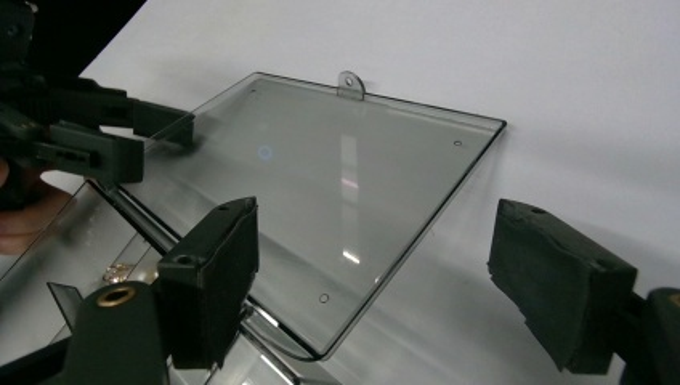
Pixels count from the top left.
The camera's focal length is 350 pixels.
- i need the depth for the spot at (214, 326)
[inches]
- Roughly 2.5 in
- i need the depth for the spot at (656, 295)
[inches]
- Roughly 2.3 in
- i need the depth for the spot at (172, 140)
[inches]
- Roughly 9.7 in
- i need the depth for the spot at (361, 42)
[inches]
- Roughly 9.1 in
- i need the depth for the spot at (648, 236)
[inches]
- Roughly 4.4 in
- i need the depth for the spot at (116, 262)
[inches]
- Roughly 8.8 in
